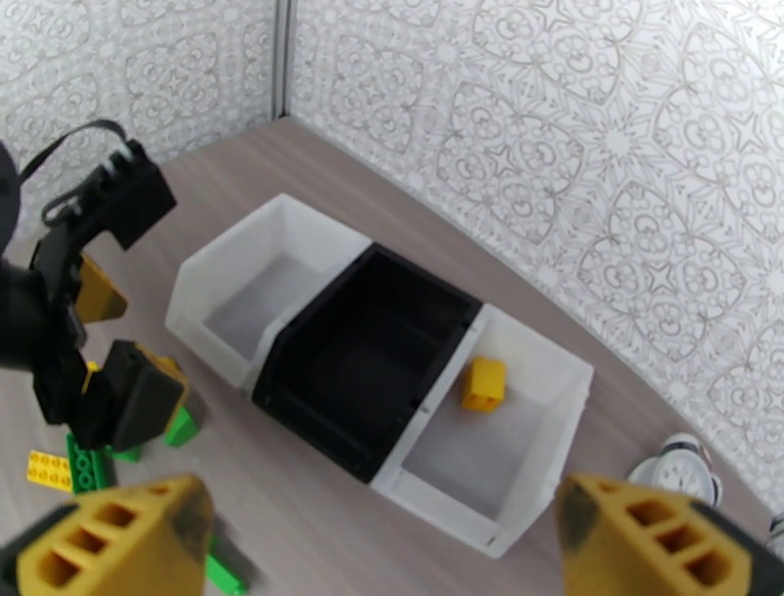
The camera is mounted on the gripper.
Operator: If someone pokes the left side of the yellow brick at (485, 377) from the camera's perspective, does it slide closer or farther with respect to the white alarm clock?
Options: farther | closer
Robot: closer
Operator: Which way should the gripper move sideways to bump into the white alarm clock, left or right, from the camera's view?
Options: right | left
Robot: right
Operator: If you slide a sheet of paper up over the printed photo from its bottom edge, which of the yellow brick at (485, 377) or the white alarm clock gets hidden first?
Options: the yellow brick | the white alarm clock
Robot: the white alarm clock
